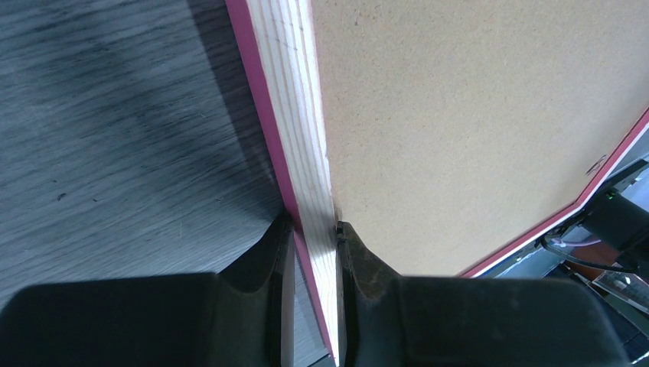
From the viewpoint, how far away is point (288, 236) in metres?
0.12

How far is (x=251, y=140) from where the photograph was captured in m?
0.11

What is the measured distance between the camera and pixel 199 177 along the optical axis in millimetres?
112

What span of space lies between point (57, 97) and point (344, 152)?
9.5 cm

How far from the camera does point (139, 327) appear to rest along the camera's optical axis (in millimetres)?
31

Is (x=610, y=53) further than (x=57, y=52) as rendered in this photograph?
Yes

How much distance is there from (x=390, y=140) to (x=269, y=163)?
0.186 feet

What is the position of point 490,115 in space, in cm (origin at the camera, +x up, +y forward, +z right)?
(3.7, 17.4, 8.8)

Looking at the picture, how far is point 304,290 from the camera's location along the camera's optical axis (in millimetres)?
208

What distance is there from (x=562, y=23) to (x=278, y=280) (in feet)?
0.57

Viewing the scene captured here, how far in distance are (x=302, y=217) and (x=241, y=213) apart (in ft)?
0.09

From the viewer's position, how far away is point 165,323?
3.1cm

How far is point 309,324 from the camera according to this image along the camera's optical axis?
248 mm

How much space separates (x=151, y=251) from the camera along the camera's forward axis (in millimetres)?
123

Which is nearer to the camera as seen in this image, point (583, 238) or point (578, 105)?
point (578, 105)

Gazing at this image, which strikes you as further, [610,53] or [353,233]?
[610,53]

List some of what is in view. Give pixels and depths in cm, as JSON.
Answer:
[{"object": "pale wooden rail", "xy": [295, 115], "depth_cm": 10.9}, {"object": "board", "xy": [459, 115], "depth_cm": 16.0}]

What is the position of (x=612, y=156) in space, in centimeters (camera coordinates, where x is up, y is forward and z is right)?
(2.8, 32.8, 28.9)
